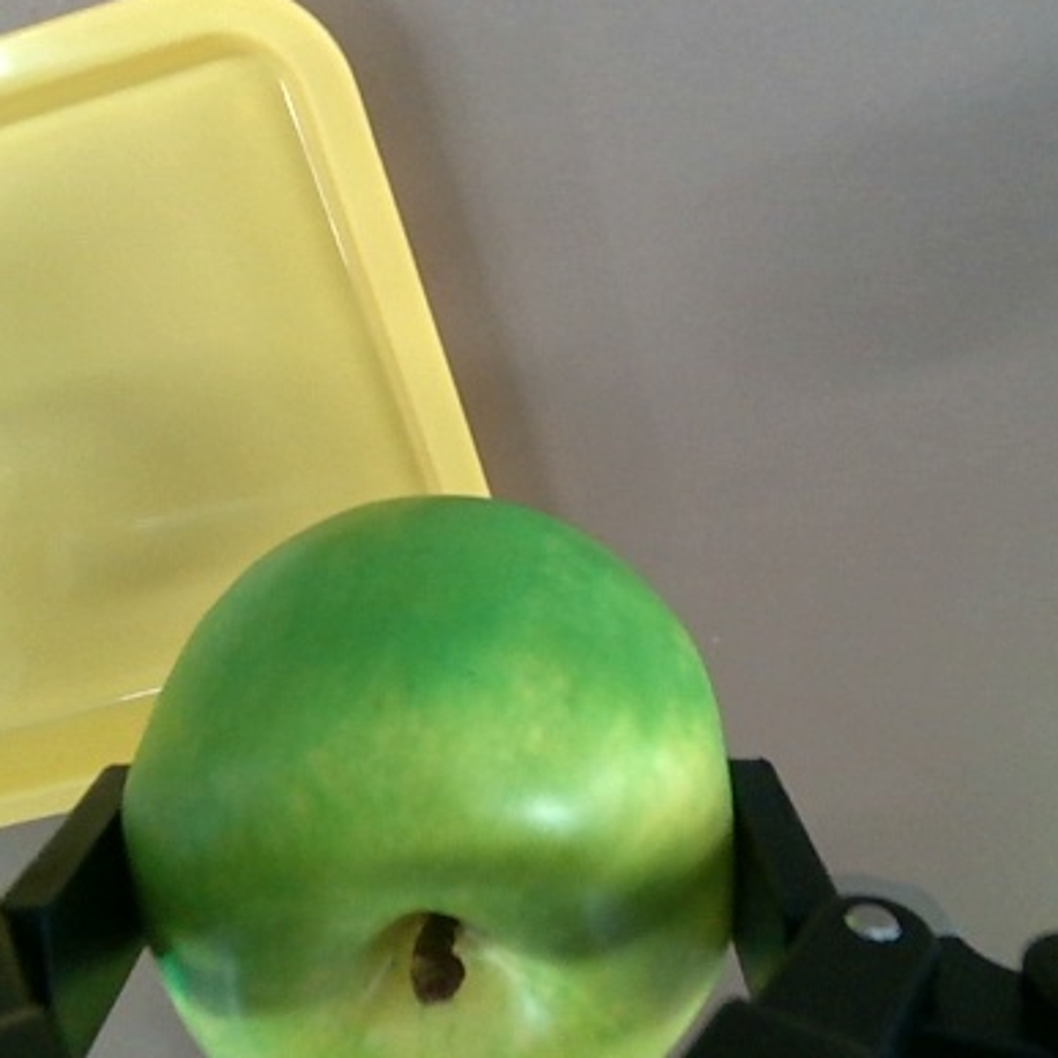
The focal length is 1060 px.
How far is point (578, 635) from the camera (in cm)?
13.0
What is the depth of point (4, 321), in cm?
33.9
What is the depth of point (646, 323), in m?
0.351
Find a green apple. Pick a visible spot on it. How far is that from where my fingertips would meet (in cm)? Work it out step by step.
Where the fingertips would meet: at (439, 791), depth ~ 16.4 cm
Green apple: at (430, 791), depth ~ 11.6 cm
Forward = object depth - fingertip depth = 11.6 - 16.4 = -4.8 cm
Right of the fingertips ~ 0.2 cm
Down from the fingertips ~ -1.7 cm
Total distance = sqrt(forward**2 + right**2 + down**2) = sqrt((-4.8)**2 + 0.2**2 + (-1.7)**2) = 5.1 cm
